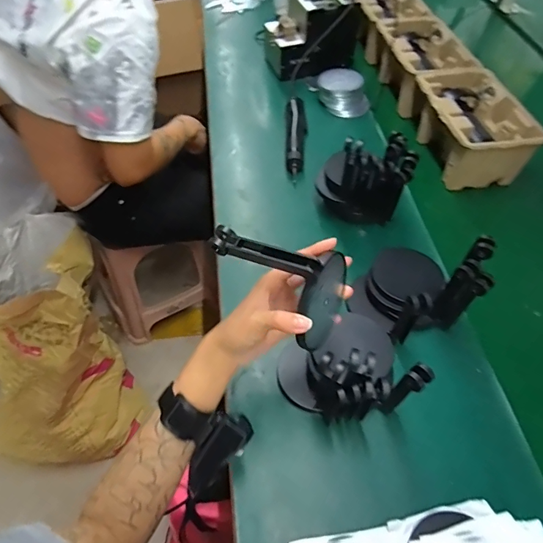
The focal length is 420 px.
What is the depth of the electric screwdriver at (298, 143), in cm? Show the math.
Edge pixels: (295, 96), (295, 181)
Real size parallel to the image plane ~ 16.5 cm
Size in the image = 181 - 96 = 85 px
Depth = focal length * real size / size in the image = 420 * 16.5 / 85 = 81.5 cm
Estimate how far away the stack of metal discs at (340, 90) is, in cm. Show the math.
Edge pixels: (318, 97), (367, 97)
Real size parallel to the image plane ~ 10.5 cm
Size in the image = 367 - 318 = 49 px
Depth = focal length * real size / size in the image = 420 * 10.5 / 49 = 90.0 cm
